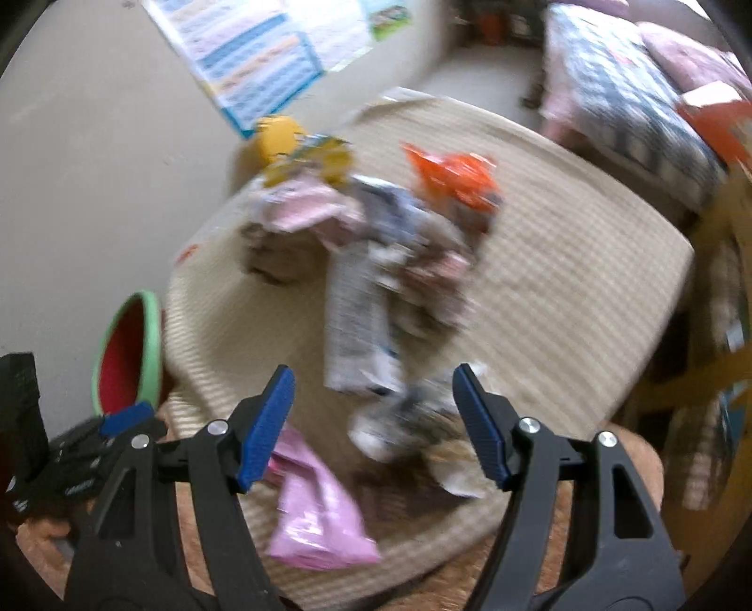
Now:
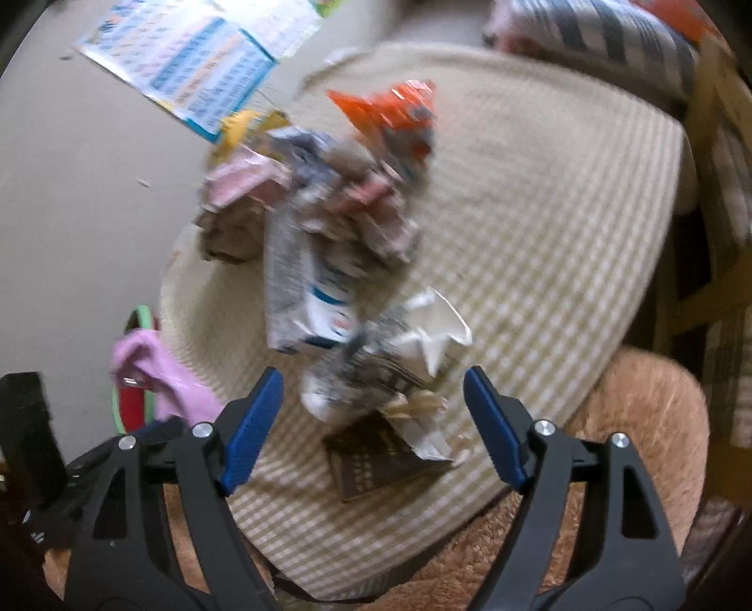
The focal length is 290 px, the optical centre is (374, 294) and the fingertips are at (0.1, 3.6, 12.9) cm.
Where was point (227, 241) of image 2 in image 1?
[274, 262]
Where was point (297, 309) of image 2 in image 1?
[365, 359]
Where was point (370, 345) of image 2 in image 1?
[431, 402]
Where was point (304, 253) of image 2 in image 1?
[375, 306]
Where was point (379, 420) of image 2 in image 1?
[417, 461]
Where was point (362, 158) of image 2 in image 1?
[450, 236]
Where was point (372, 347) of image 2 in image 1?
[434, 404]
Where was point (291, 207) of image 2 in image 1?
[368, 259]
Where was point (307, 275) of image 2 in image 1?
[377, 329]
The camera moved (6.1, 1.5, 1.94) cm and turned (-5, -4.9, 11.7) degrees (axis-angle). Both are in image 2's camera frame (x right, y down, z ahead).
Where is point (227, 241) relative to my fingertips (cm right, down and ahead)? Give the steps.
Match in image 1: (274, 262)
Lens distortion: too large to triangulate
Depth by eye ≈ 24.9 cm
Right of the camera ≈ -14.1 cm
Down from the camera ≈ -5.1 cm
From the fingertips = (right, down, depth) - fingertips = (-14.1, -5.1, 24.9) - (0.1, 3.6, 12.9) = (-14.2, -8.7, 12.0) cm
Between the fingers? no
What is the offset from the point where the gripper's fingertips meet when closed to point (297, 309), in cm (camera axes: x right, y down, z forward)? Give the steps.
Match in image 1: (365, 359)
Lens distortion: small
With the camera's turn undone = (365, 359) rotated by (5, 4.9, -11.7) degrees = (400, 331)
Parallax in x = 400 - 297 = 103 px
Pixels from centre = 400 - 374 = 26 px
Depth = (focal length * move right - pixels from centre * move ahead) / parallax = (290 * 6.1 - 26 * 1.94) / 103 = (1769 - 50.44) / 103 = 1718.56 / 103 = 16.7 cm
Right of the camera = (x - centre x) * depth / focal length = (297 - 374) * 16.7 / 290 = -4.4 cm
Down from the camera = (y - centre y) * depth / focal length = (309 - 294) * 16.7 / 290 = 0.9 cm
From the fingertips = (right, down, depth) - fingertips = (-4.4, 0.9, 16.7) - (0.1, 3.6, 12.9) = (-4.5, -2.7, 3.8) cm
Between the fingers? no
